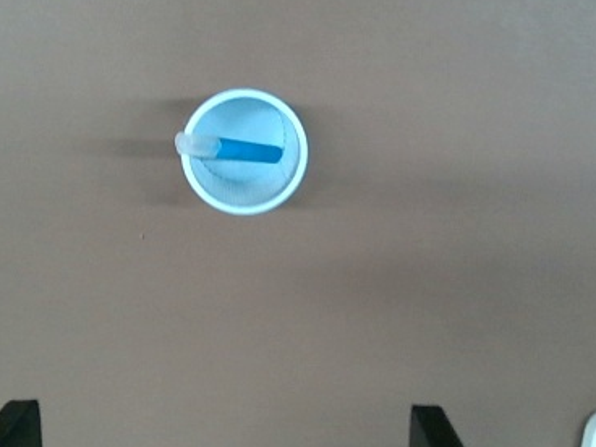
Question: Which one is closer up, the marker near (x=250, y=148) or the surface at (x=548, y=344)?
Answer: The marker near (x=250, y=148)

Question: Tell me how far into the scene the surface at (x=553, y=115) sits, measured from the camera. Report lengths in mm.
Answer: 567 millimetres

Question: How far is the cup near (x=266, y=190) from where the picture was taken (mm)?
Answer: 487 millimetres

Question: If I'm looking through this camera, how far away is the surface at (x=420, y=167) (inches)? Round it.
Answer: 22 inches

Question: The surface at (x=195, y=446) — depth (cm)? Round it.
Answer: 61 centimetres

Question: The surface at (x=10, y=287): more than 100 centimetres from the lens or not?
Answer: No

